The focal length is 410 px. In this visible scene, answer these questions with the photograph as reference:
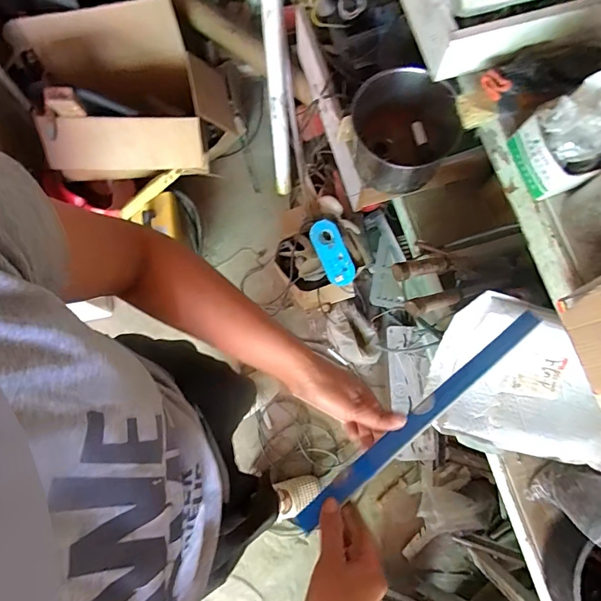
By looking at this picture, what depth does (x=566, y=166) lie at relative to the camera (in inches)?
17.04

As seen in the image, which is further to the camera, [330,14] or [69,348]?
[330,14]

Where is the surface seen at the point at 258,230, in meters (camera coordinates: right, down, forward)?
(-0.150, -0.249, 1.449)

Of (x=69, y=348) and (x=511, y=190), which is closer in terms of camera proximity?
(x=69, y=348)

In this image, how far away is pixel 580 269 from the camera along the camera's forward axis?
1.591ft

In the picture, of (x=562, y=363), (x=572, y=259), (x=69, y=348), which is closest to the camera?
(x=69, y=348)

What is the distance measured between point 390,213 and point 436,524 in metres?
0.879

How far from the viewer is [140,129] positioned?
3.738 ft

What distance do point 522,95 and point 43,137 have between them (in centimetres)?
113.1

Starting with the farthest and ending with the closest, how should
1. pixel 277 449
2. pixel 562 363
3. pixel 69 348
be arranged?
1. pixel 277 449
2. pixel 562 363
3. pixel 69 348

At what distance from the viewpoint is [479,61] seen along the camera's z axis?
1.668 ft

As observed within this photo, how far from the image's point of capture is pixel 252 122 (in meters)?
1.570

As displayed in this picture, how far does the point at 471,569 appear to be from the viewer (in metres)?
1.212

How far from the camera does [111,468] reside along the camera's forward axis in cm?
23.5

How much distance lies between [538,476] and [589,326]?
0.524 metres

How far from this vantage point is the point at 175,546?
27.9 centimetres

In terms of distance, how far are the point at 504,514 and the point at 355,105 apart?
3.898 ft

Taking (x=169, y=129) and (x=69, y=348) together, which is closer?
(x=69, y=348)

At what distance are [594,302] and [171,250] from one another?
410mm

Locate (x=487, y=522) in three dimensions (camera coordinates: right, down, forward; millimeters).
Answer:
(523, 620, 1146)

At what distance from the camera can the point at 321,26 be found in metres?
0.910

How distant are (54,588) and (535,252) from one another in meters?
0.559

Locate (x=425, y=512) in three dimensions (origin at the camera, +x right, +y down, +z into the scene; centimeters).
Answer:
(33.5, 56.6, 109.4)
